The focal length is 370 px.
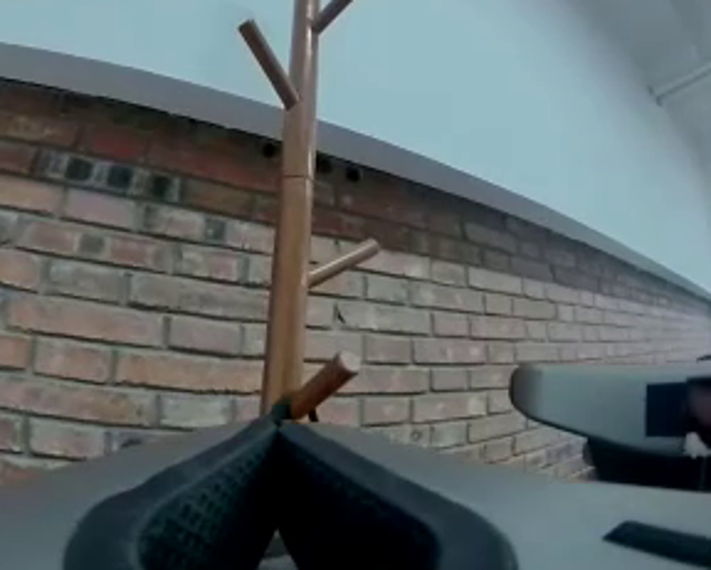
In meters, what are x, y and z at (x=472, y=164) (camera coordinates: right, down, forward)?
(0.249, -0.244, 0.756)

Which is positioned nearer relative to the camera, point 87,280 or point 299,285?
point 299,285

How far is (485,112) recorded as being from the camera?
82.3cm

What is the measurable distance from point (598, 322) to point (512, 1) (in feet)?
3.83

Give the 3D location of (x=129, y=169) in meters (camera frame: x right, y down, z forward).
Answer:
(-0.356, -0.184, 0.505)

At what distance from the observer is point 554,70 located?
1145 mm

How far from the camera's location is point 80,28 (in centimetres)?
35.1

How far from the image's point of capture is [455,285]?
2.889ft

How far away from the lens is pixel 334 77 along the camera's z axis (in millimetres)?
583

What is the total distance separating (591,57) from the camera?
1483 mm

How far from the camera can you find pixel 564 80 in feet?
3.86

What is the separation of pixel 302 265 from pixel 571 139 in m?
1.15

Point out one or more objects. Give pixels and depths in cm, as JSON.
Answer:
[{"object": "rack", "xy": [295, 161], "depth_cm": 32.4}]

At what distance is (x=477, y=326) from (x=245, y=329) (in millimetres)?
567

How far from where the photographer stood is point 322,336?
0.67 metres

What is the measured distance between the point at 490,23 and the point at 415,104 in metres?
0.57

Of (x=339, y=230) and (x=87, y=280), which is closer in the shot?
(x=87, y=280)

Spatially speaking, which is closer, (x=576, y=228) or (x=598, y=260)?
(x=576, y=228)
